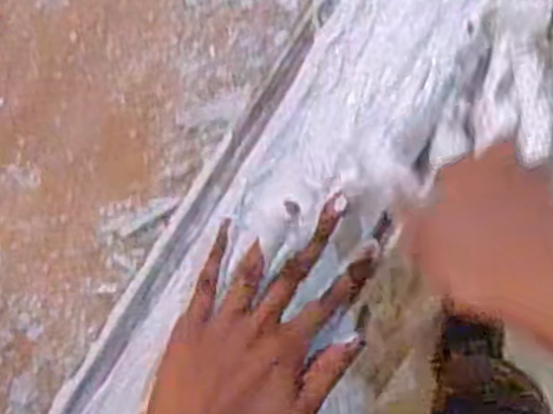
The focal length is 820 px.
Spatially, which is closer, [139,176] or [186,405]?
[186,405]

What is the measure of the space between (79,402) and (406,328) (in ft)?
0.758

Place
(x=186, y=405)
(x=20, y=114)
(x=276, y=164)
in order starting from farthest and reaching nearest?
(x=20, y=114), (x=276, y=164), (x=186, y=405)

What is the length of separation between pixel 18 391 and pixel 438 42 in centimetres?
36.8

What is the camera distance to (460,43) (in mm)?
537

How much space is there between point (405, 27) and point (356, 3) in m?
0.034

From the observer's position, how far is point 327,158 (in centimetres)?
53.2

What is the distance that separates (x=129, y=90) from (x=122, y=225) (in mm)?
98

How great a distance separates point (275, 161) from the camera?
535 mm

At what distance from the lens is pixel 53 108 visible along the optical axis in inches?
23.24

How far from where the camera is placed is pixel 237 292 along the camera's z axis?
0.498 metres

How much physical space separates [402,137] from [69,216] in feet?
0.773

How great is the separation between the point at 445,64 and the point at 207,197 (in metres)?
0.167

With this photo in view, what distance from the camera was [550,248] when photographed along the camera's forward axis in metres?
1.612

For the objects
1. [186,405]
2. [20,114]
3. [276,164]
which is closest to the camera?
[186,405]

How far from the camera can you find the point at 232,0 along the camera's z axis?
0.600 metres

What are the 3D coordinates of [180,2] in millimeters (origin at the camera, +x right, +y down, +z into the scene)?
(-70, -148, 600)

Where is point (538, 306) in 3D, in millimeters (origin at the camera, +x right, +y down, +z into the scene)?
(502, 198, 1678)

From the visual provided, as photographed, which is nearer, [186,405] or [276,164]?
[186,405]

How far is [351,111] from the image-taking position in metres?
0.536

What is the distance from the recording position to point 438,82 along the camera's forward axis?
533mm

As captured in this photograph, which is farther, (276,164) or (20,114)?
(20,114)

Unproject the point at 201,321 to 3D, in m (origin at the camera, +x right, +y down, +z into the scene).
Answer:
(-0.045, 0.070, 0.491)
